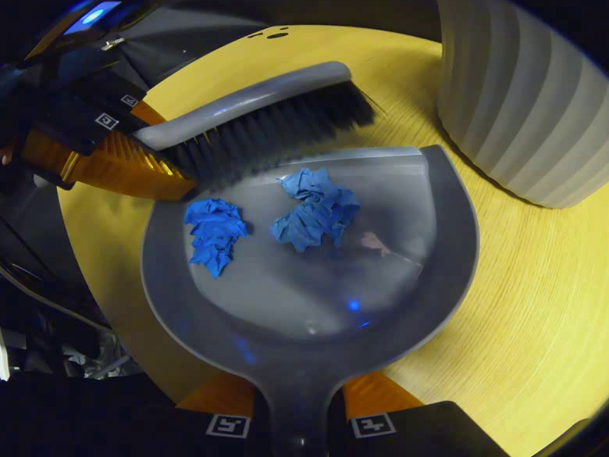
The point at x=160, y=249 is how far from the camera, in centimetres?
13.9
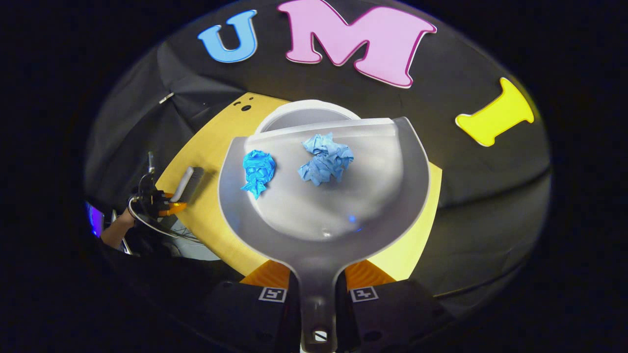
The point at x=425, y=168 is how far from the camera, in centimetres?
10.1
